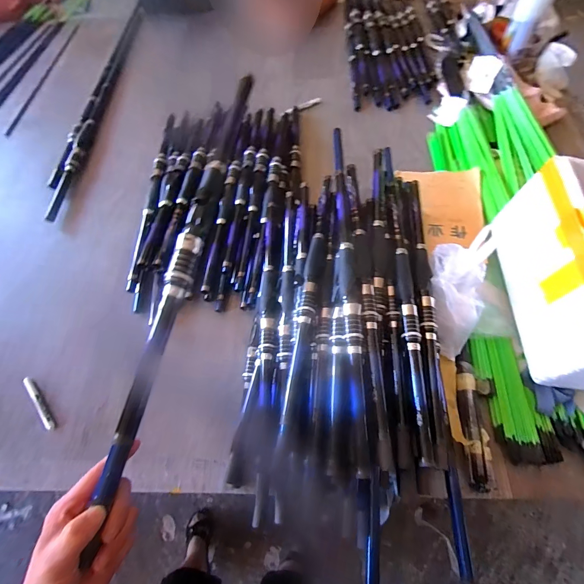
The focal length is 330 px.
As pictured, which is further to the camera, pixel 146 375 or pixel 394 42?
pixel 394 42

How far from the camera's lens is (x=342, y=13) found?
1.122m

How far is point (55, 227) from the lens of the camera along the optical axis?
806 millimetres

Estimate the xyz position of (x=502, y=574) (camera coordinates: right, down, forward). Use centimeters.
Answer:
(70.2, 94.4, 99.1)

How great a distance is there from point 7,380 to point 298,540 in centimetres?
99.2

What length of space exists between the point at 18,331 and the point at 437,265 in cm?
82.6

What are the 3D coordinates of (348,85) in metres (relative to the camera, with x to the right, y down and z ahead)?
(0.160, -0.568, 0.968)

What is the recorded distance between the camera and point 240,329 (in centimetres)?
65.2

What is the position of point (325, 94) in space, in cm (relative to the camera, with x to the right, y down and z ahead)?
(9.6, -54.2, 96.7)

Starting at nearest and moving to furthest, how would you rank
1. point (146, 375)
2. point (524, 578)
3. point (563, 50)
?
point (146, 375) < point (563, 50) < point (524, 578)

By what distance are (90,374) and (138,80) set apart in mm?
931

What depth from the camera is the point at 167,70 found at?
1.182 metres

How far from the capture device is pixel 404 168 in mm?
782

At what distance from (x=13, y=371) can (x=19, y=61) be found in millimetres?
1066

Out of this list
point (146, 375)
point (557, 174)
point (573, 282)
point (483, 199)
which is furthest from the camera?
point (483, 199)

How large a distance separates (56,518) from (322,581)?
3.560 feet

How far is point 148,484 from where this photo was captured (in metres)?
0.521

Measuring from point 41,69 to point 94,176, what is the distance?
1.708 feet

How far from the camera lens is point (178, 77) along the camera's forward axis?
118.4 centimetres

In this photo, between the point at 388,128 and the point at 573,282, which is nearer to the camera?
the point at 573,282

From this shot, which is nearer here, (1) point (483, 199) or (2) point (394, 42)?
(1) point (483, 199)

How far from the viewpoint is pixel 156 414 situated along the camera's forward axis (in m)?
0.564

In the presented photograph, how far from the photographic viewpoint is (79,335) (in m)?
0.663
